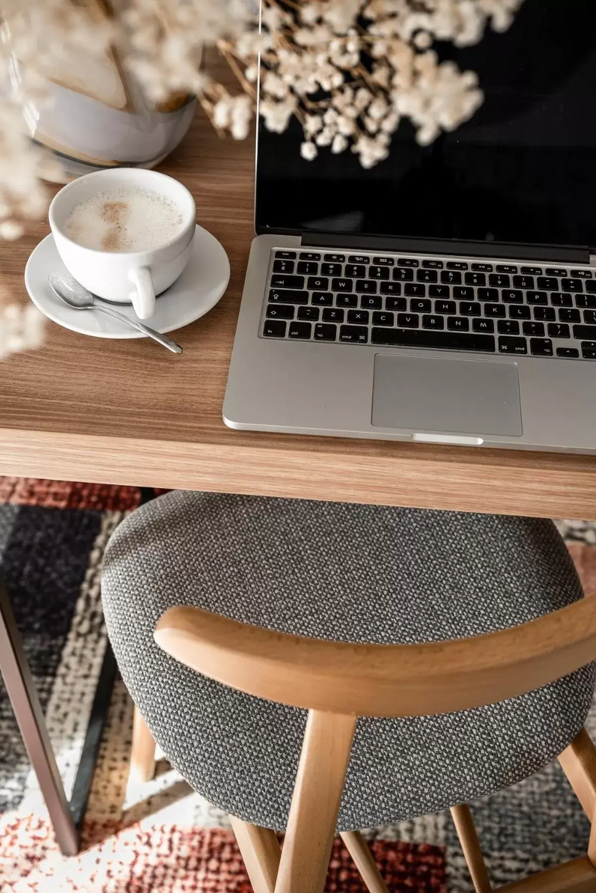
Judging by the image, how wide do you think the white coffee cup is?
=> The white coffee cup is roughly 0.102m across.
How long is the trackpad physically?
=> The object referred to as the trackpad is roughly 0.104m long.
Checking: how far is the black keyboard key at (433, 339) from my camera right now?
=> In camera coordinates, the black keyboard key at (433, 339) has a depth of 0.935m.
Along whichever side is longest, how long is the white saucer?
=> The object referred to as the white saucer is roughly 0.147m long.
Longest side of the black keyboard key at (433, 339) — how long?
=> The true length of the black keyboard key at (433, 339), not its pixel size, is 0.092m.
